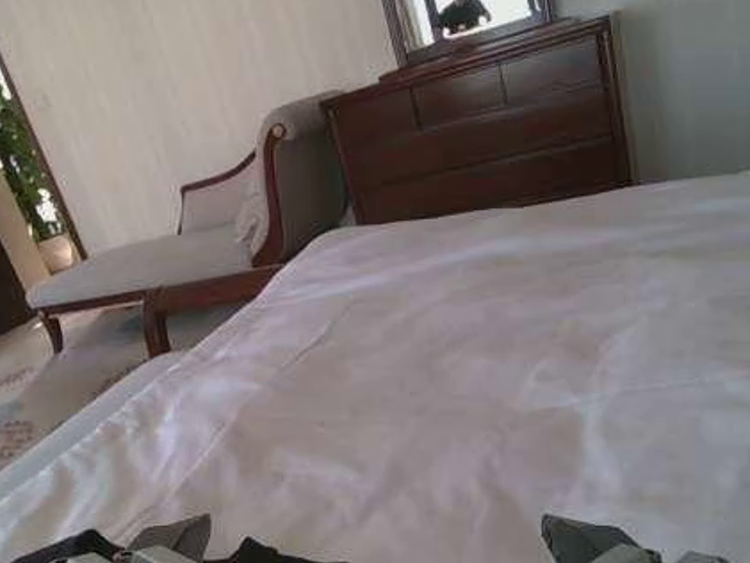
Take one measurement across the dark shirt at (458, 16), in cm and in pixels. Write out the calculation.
True size ≈ 19.9 cm
Endpoints: (440, 24), (485, 7)
Size in the image = √((485 − 440)² + (24 − 7)²) = 48 px
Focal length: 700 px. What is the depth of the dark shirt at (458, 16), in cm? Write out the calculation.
Depth = focal length × true size / size in the image = 700 × 19.9 / 48 = 290.2 cm
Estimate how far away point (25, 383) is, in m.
3.52
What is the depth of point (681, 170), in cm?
294.7
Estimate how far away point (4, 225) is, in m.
4.98
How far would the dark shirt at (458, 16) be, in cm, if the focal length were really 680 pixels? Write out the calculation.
Depth = focal length × true size / size in the image = 680 × 19.9 / 48 = 281.9 cm
